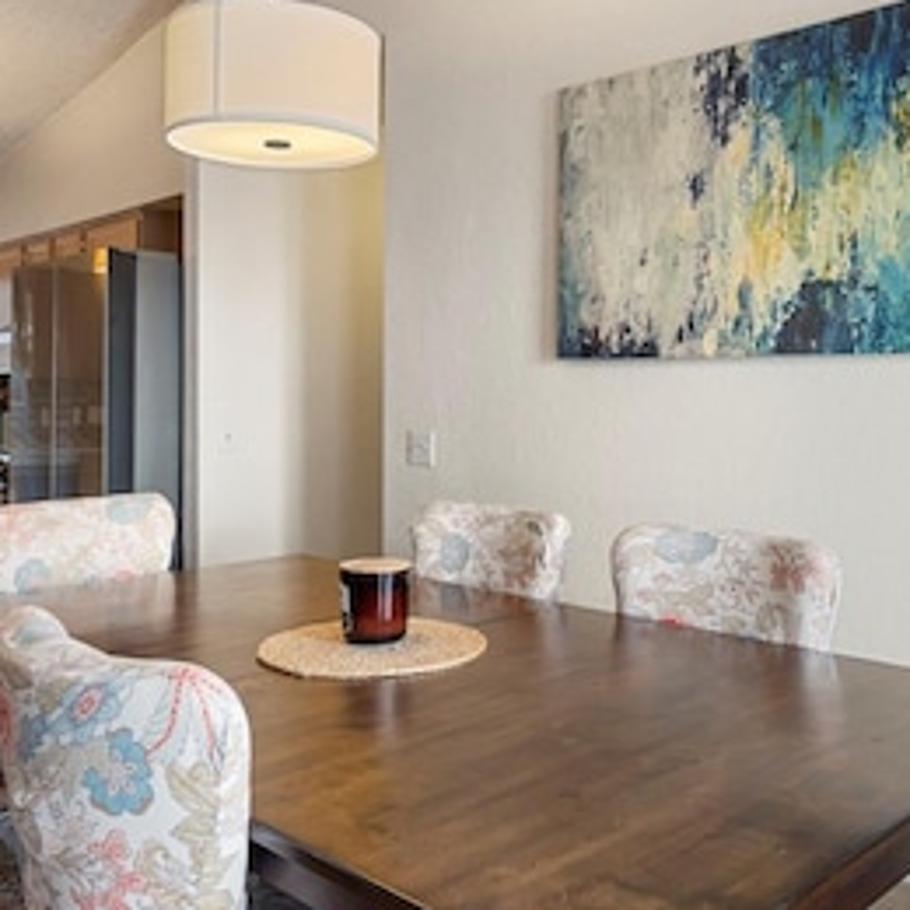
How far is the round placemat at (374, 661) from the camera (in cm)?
170.6
